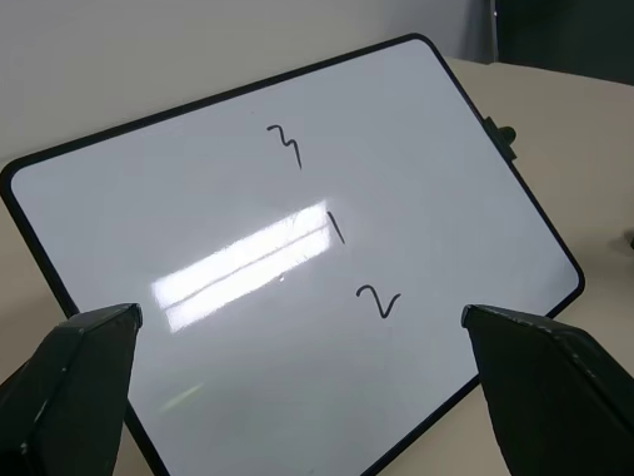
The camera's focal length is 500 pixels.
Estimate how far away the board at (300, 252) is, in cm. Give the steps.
True size ≈ 19.3 cm
Opposite edges: (213, 95), (408, 445)
Size in pixels = √((408 − 213)² + (445 − 95)²) = 401 px
Distance = focal length × true size / size in pixels = 500 × 19.3 / 401 = 24.1 cm
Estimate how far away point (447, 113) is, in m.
0.299
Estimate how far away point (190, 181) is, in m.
0.223
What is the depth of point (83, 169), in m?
0.204
